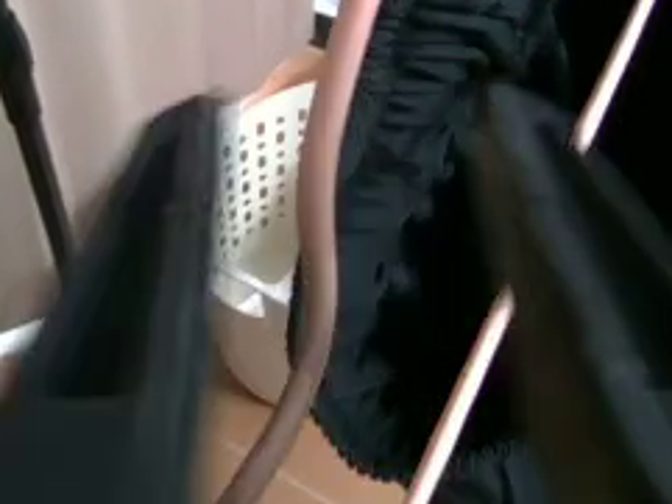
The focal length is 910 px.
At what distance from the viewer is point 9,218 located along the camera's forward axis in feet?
3.620

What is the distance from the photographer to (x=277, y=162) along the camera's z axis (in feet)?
4.290

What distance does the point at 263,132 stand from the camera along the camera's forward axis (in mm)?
1333

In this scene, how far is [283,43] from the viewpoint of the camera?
57.42 inches

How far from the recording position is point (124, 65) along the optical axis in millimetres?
1137

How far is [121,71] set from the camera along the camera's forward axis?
113.8 cm

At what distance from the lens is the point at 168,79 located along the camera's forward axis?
1241mm

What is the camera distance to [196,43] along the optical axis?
1.247 meters
